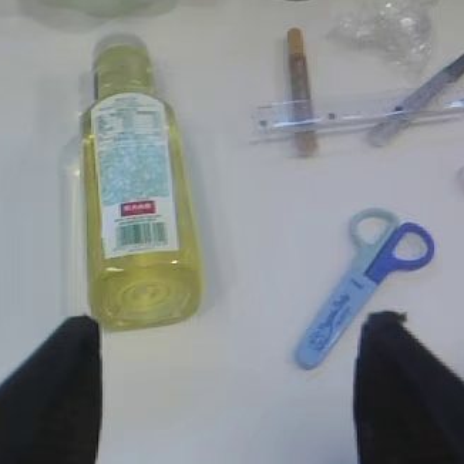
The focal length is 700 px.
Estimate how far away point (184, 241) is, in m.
0.36
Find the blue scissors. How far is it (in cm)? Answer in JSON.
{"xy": [375, 262], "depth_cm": 42.1}
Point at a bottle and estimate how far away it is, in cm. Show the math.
Location: (140, 229)
Edges: (84, 184), (185, 178)
Size in pixels = √((185 - 84)² + (184 - 178)²) = 101 px
Actual size ≈ 5.6 cm
Distance = focal length × actual size / size in pixels = 700 × 5.6 / 101 = 38.8 cm
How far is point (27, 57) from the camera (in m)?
0.53
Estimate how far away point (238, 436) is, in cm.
35.7
